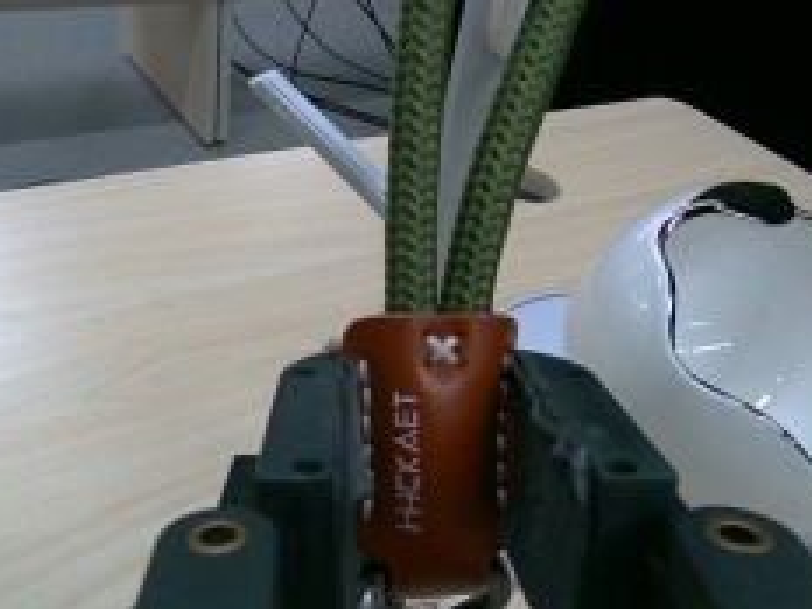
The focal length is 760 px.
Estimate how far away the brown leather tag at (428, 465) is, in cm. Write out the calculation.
True span ≈ 3.5 cm
Endpoints: (428, 316), (428, 596)
Apparent span = 596 − 316 = 280 px
Depth = focal length × true span / apparent span = 760 × 3.5 / 280 = 9.5 cm
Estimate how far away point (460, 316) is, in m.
0.10
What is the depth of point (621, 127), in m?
0.59
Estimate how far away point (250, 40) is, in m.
1.83
